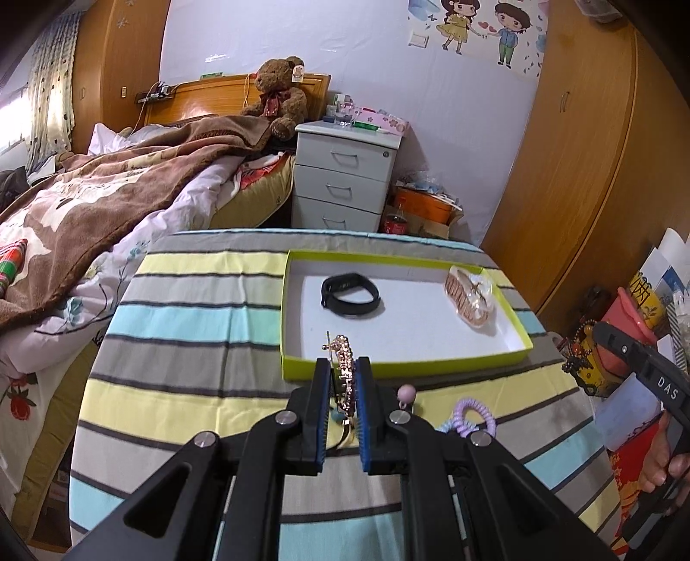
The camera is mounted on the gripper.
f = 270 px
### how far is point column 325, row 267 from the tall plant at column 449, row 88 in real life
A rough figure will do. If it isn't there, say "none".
none

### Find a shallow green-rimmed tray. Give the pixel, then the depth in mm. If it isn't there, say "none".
column 406, row 369, 219 millimeters

